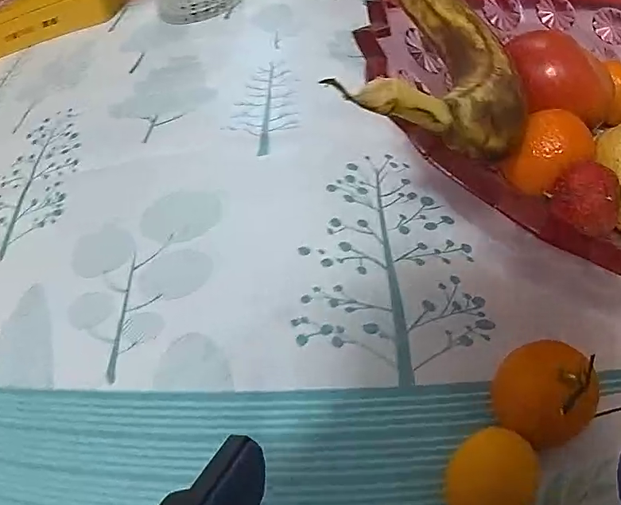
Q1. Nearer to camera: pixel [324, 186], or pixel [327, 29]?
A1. pixel [324, 186]

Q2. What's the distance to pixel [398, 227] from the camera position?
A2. 22.8 centimeters

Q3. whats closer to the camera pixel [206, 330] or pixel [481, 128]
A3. pixel [481, 128]

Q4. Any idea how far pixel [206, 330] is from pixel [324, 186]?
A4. 9.3 centimeters

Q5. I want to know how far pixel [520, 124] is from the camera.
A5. 17.4 centimeters

